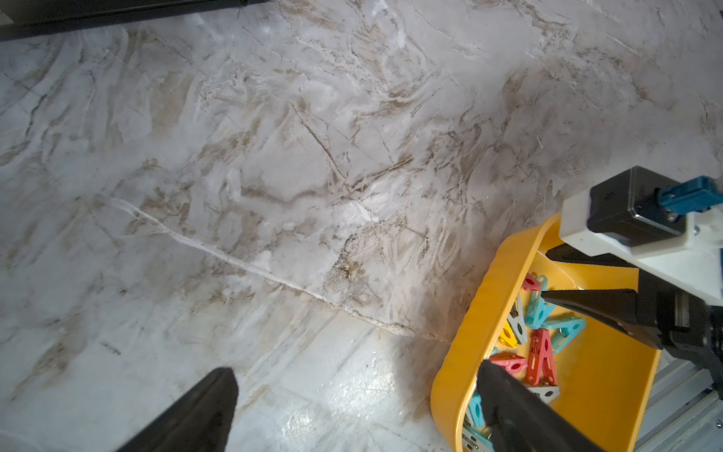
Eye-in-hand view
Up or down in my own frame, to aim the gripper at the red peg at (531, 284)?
down
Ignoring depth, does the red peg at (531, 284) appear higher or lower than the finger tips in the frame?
higher
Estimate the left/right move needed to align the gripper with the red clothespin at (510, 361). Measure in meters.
right by 0.157 m
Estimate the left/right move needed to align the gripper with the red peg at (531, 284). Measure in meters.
right by 0.193 m
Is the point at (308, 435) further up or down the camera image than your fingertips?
down
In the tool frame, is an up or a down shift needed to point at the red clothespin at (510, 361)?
down
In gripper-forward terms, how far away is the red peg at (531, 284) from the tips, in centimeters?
about 16.6 cm
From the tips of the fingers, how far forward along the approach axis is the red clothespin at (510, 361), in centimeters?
about 11.5 cm
